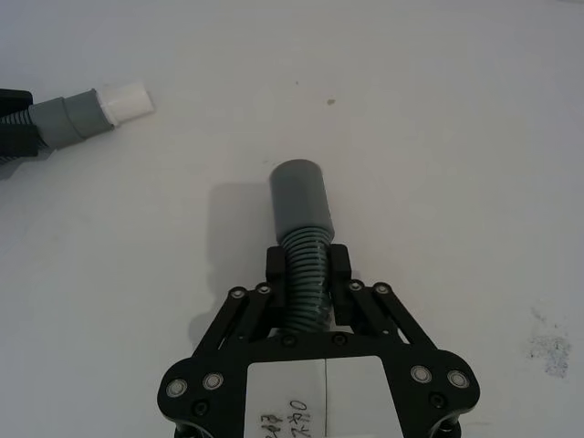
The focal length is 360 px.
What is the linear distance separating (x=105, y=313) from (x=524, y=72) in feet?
0.877

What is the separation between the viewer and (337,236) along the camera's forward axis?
17.1cm

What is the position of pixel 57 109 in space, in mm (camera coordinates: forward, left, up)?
(190, 126, 59)

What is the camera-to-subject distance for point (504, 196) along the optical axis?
0.179m

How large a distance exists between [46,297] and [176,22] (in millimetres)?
196

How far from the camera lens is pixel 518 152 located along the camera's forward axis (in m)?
0.191

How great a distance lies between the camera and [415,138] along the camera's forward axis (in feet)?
0.646

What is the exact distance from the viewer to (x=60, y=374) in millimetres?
148

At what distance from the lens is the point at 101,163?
19.5 centimetres

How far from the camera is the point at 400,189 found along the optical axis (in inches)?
7.19

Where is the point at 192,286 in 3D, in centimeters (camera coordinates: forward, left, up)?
(16.3, 4.6, -3.1)

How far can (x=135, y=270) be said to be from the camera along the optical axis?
0.549ft

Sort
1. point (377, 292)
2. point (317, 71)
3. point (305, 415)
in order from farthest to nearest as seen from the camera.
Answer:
point (317, 71), point (377, 292), point (305, 415)

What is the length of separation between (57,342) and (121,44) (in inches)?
7.55

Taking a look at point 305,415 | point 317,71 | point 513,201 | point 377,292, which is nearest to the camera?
point 305,415

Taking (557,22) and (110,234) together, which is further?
(557,22)

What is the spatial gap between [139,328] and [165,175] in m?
0.079

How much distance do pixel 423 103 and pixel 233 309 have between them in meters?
0.158

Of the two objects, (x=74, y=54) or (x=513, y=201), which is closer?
(x=513, y=201)

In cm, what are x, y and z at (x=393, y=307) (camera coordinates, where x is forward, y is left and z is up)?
(14.0, -3.9, -3.5)

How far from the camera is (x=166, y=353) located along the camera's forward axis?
15.0 cm

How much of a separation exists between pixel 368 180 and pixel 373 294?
0.064m

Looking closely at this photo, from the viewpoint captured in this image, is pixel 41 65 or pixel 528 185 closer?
pixel 528 185
